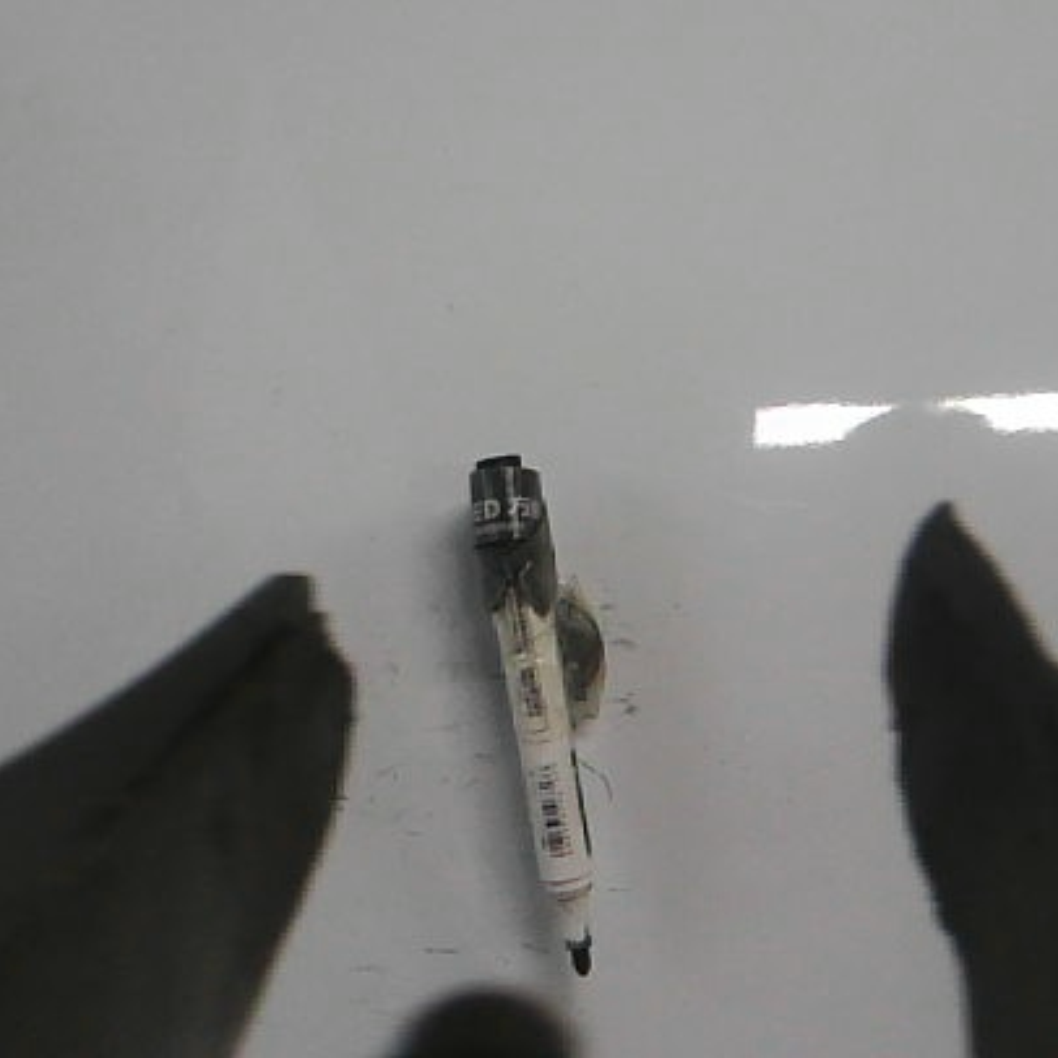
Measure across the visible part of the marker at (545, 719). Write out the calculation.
Real size ≈ 13.7 cm
Edges: (498, 457), (590, 967)
Size in pixels = √((590 - 498)² + (967 - 457)²) = 518 px
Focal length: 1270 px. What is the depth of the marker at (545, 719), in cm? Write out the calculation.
Depth = focal length · real size / size in pixels = 1270 · 13.7 / 518 = 33.6 cm
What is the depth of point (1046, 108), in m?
0.38
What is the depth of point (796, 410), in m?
0.37
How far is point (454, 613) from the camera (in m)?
0.37
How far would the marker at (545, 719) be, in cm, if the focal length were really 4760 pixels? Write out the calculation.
Depth = focal length · real size / size in pixels = 4760 · 13.7 / 518 = 125.9 cm
